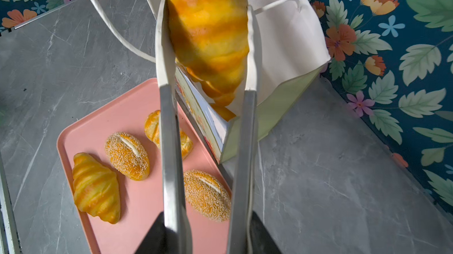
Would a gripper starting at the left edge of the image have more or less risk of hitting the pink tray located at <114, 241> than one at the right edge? more
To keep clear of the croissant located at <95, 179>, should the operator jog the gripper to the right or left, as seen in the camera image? right
